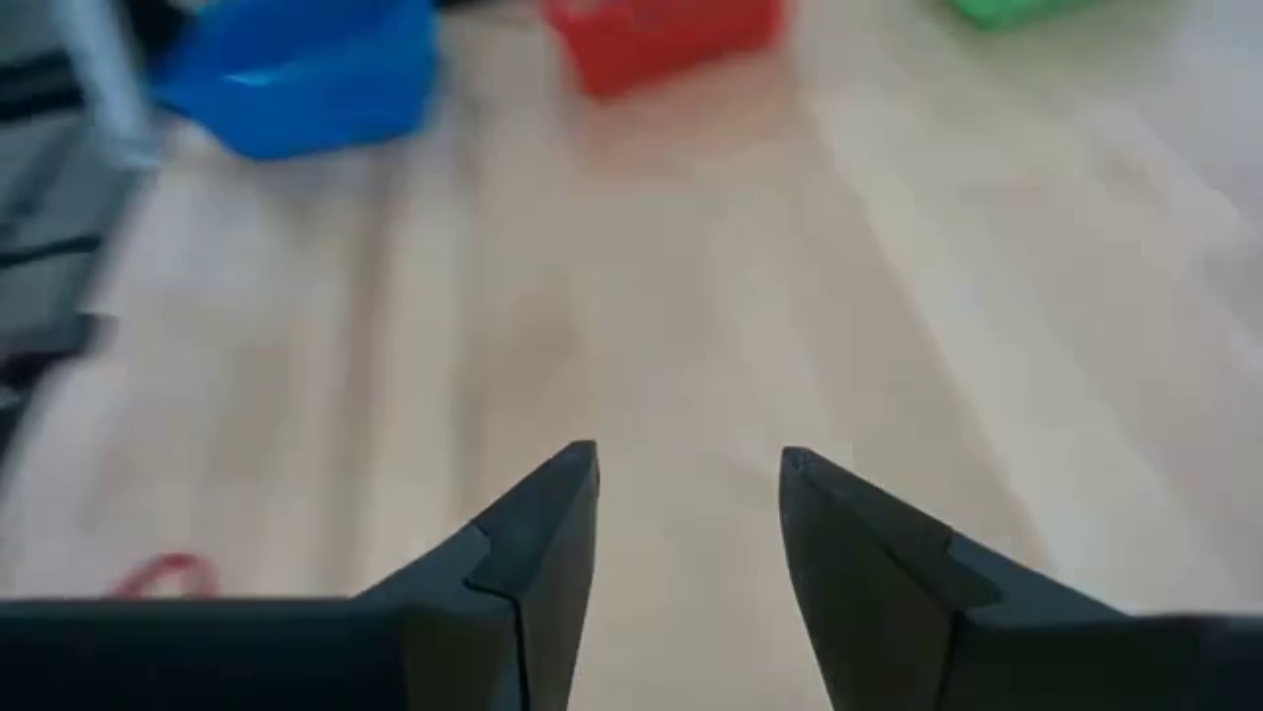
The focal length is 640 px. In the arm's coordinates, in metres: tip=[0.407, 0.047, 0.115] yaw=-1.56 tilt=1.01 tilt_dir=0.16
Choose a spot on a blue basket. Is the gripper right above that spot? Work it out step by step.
Blue basket: pixel (300, 76)
Spot straight below the gripper: (754, 634)
Offset right in the picture ≈ -0.215 m
Offset up in the picture ≈ 0.290 m
Picture right, in the arm's axes = (cos(yaw), sin(yaw)) = (cos(-1.56), sin(-1.56)) = (0.011, -1.000)
Picture up, in the arm's axes = (-sin(yaw), cos(yaw)) = (1.000, 0.011)
Move = offset right · picture right + offset up · picture up = -0.215 · (0.011, -1.000) + 0.290 · (1.000, 0.011) = (0.288, 0.218) m
Target = tip + move = (0.407, 0.047) + (0.288, 0.218) = (0.695, 0.265) m
Distance to move = √(0.288² + 0.218²) = 0.361 m
Lined up (within 0.02 m)? 0.361 ≥ 0.02, so no
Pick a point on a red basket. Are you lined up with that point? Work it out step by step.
Red basket: pixel (638, 40)
Spot straight below the gripper: (754, 634)
Offset right in the picture ≈ -0.027 m
Offset up in the picture ≈ 0.306 m
Picture right, in the arm's axes = (cos(yaw), sin(yaw)) = (cos(-1.56), sin(-1.56)) = (0.011, -1.000)
Picture up, in the arm's axes = (-sin(yaw), cos(yaw)) = (1.000, 0.011)
Move = offset right · picture right + offset up · picture up = -0.027 · (0.011, -1.000) + 0.306 · (1.000, 0.011) = (0.306, 0.030) m
Target = tip + move = (0.407, 0.047) + (0.306, 0.030) = (0.713, 0.077) m
Distance to move = √(0.306² + 0.030²) = 0.307 m
Lined up (within 0.02 m)? 0.307 ≥ 0.02, so no
